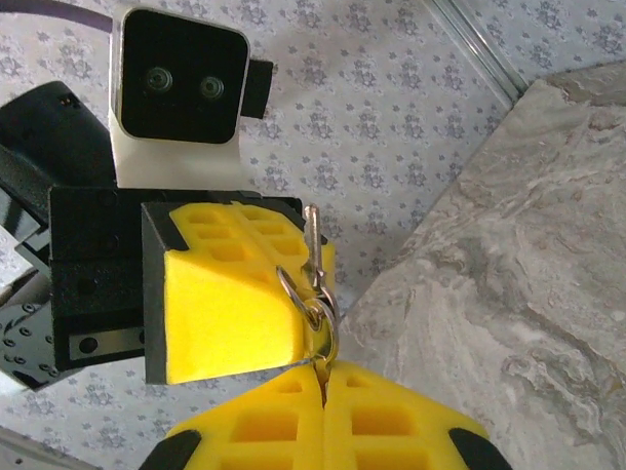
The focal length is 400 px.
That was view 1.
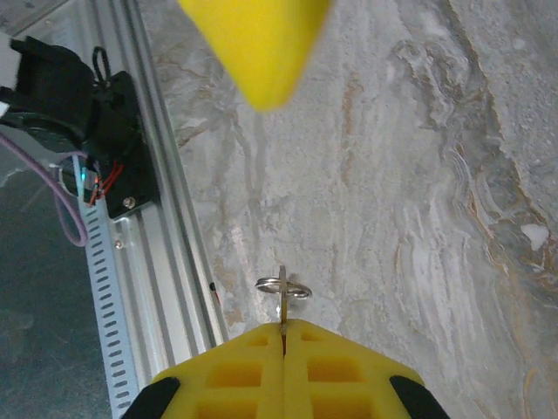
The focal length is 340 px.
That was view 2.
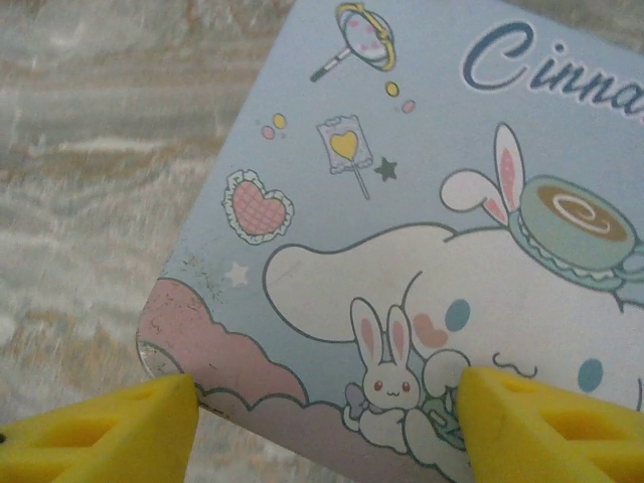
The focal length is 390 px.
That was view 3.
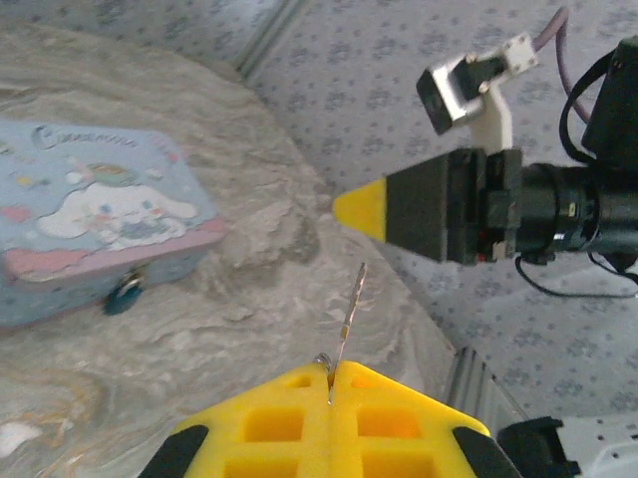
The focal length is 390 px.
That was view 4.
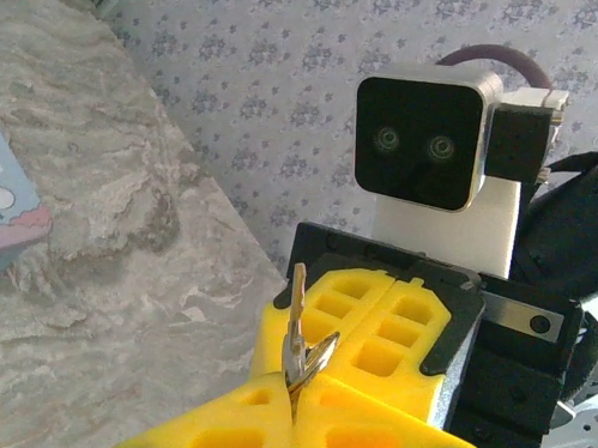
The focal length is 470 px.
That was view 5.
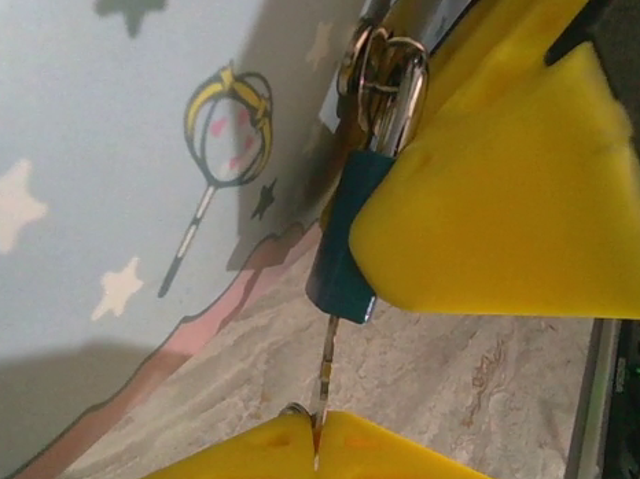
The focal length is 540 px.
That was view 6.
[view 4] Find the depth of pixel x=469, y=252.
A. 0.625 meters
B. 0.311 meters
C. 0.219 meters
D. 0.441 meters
C
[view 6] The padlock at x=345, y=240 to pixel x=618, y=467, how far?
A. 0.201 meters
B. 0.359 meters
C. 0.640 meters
B
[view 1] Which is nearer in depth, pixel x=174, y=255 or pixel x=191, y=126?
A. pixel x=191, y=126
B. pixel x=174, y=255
B
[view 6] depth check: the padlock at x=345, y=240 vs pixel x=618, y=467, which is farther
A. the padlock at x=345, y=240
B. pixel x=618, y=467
B
